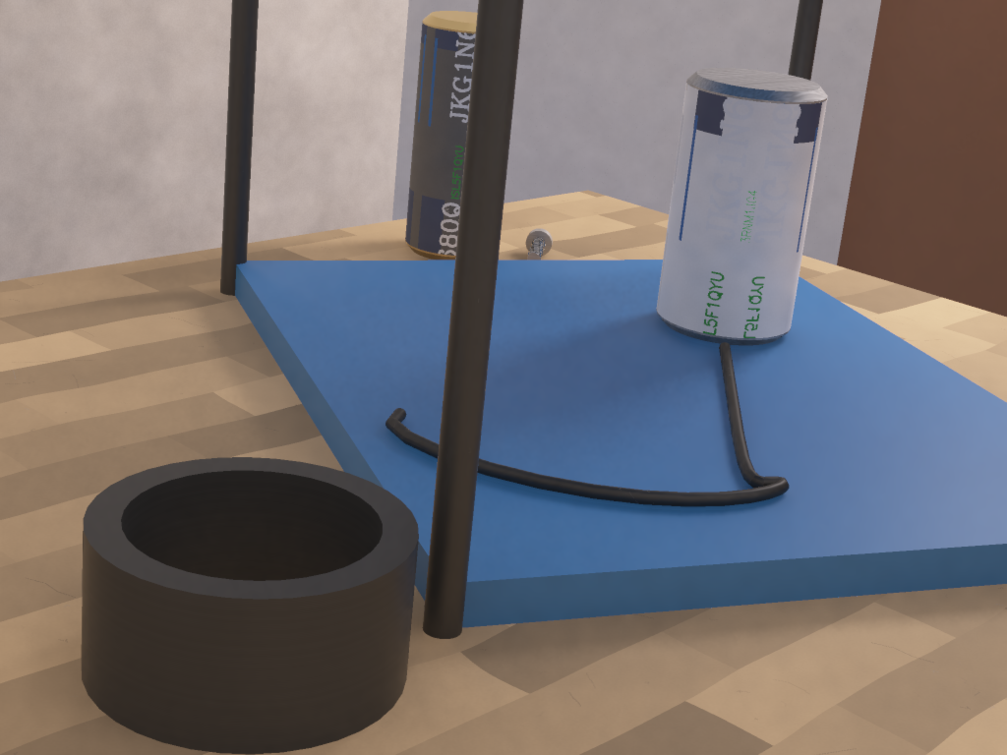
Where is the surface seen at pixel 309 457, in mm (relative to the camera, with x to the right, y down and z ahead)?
(-77, 32, 667)

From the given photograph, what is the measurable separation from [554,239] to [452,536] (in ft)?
1.692

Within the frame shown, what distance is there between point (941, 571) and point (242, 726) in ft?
0.891

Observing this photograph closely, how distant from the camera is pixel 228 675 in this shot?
0.457 metres

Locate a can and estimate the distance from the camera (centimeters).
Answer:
[740, 204], 77.6 centimeters

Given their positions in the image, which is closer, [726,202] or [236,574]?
[236,574]

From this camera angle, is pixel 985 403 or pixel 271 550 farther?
pixel 985 403

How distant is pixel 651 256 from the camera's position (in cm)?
100.7

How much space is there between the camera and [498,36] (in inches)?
18.66

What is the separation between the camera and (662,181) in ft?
11.698

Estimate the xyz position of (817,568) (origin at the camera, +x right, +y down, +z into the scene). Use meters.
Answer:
(0.109, 0.067, 0.586)

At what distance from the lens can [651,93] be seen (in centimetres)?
351.3

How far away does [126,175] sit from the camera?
1.123m

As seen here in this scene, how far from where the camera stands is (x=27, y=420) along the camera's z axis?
26.59 inches

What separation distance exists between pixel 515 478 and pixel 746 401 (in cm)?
15.3

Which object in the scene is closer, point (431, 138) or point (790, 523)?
point (790, 523)

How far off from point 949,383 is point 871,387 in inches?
1.68

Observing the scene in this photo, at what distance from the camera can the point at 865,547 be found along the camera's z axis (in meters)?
0.596
